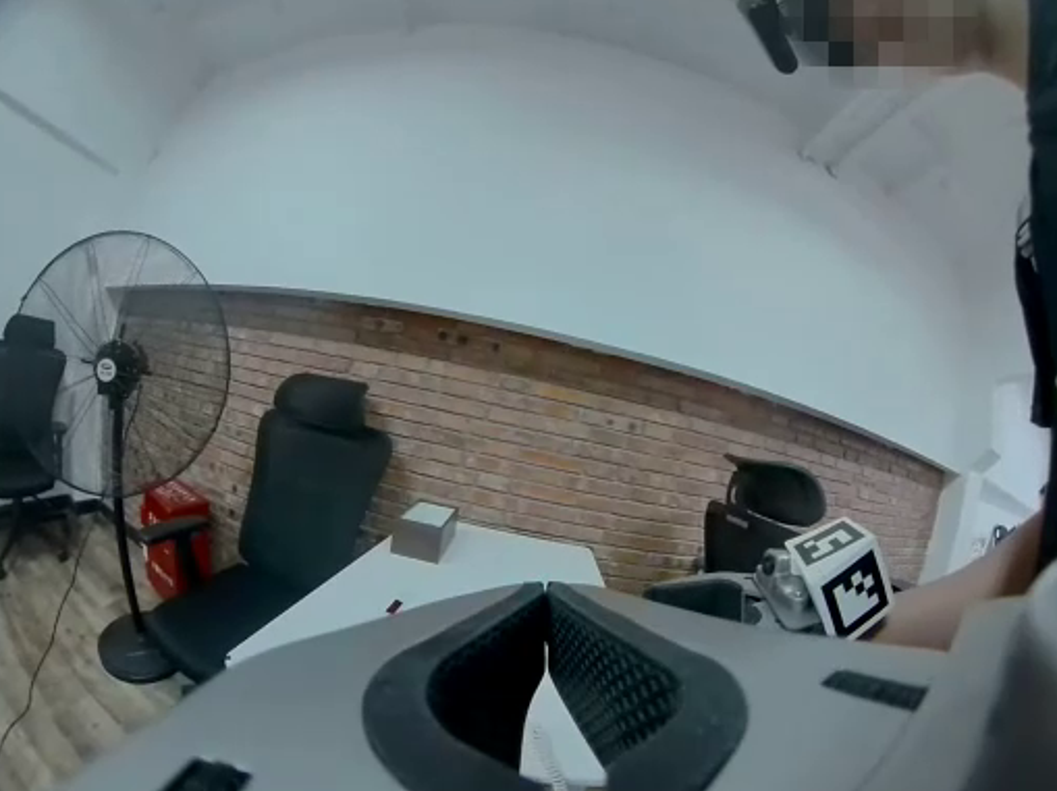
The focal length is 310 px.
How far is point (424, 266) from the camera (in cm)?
92.9
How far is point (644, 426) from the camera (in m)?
1.101
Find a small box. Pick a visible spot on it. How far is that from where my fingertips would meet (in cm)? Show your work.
Where the fingertips would meet: pixel (564, 569), depth ≈ 11.0 cm
Small box: pixel (422, 536), depth ≈ 71.2 cm
Forward = object depth − fingertip depth = 71.2 − 11.0 = 60.2 cm
Right of the fingertips ≈ -30.2 cm
Down from the fingertips ≈ 21.9 cm
Distance = √(forward² + right² + down²) = √(60.2² + (-30.2)² + 21.9²) = 70.8 cm
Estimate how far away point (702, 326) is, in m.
0.982
